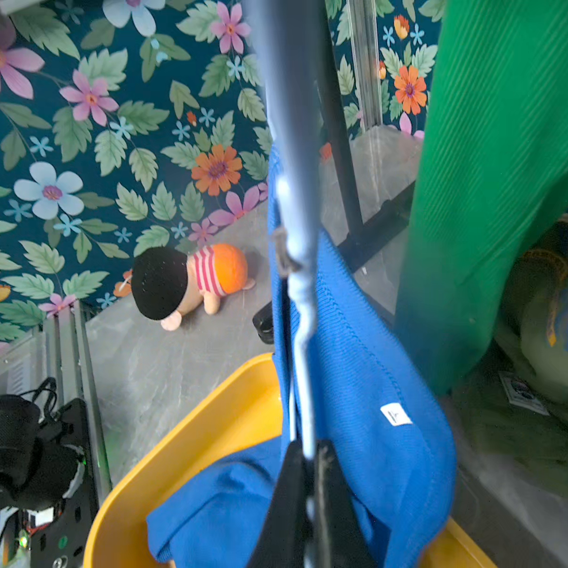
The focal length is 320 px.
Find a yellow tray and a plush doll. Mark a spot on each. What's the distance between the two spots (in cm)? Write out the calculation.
Yellow tray: at (235, 419), depth ≈ 37.4 cm
Plush doll: at (174, 280), depth ≈ 48.0 cm
Offset across the image ≈ 18.9 cm
Depth offset = 48.0 − 37.4 = 10.6 cm
Total distance = √(offset across the image² + depth offset²) = √(18.9² + 10.6²) = 21.7 cm
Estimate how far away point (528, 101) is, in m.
0.09
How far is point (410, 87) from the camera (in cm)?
63.0
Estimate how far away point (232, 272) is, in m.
0.49
